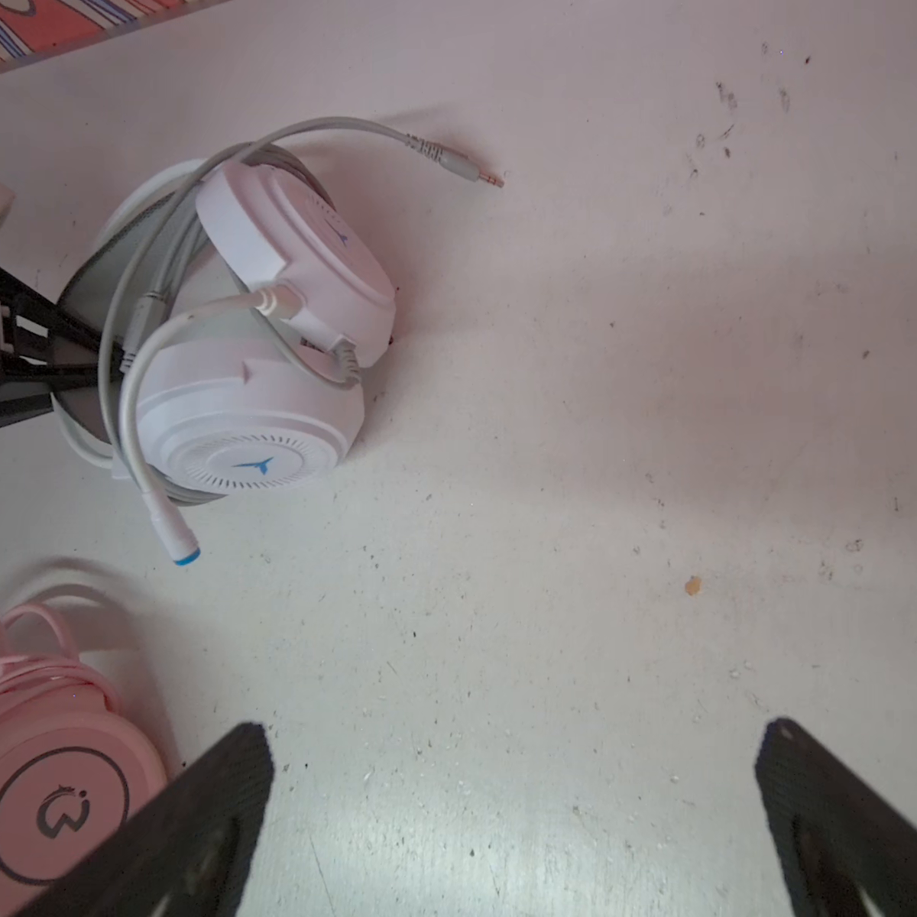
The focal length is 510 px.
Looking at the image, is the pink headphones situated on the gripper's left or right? left
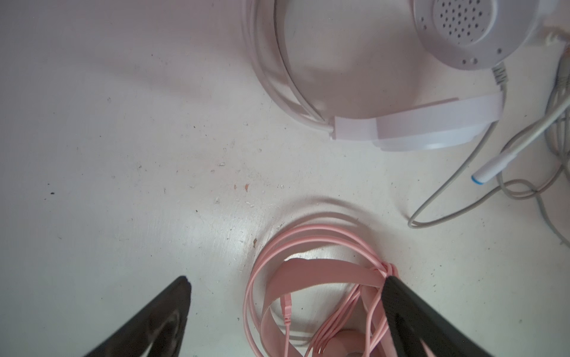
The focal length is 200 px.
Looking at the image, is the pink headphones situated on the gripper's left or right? right
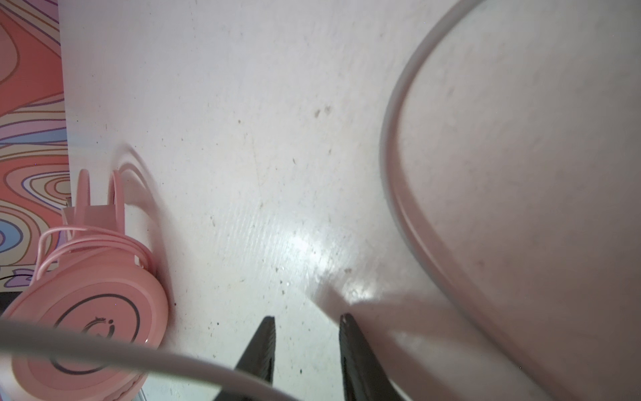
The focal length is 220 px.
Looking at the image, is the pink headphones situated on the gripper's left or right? left
